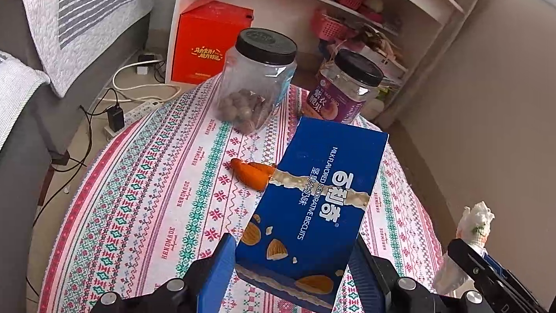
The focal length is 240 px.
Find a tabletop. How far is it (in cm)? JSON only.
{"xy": [148, 201], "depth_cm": 26.7}
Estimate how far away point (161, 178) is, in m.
0.29
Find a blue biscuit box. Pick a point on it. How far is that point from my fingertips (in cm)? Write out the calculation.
Where the fingertips would meet: pixel (290, 240), depth ≈ 13.1 cm
Blue biscuit box: pixel (323, 197), depth ≈ 11.6 cm
Forward = object depth − fingertip depth = 11.6 − 13.1 = -1.5 cm
Right of the fingertips ≈ 1.6 cm
Down from the fingertips ≈ -2.6 cm
Distance = √(forward² + right² + down²) = √((-1.5)² + 1.6² + (-2.6)²) = 3.4 cm
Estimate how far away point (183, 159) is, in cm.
32.6
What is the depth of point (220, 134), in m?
0.39
